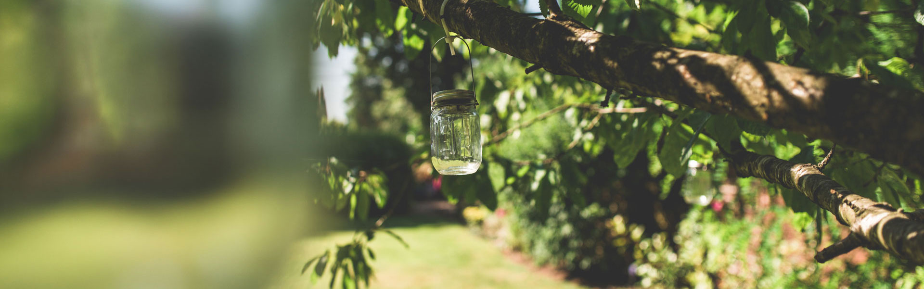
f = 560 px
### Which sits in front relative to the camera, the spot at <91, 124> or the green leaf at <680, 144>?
spot at <91, 124>

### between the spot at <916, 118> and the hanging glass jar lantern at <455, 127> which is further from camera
hanging glass jar lantern at <455, 127>

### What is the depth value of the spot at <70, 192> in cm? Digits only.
38.3

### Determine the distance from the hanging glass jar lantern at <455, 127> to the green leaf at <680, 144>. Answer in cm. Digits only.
34.6

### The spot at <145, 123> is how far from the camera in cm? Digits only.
40.7

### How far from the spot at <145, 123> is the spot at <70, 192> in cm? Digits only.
6.6

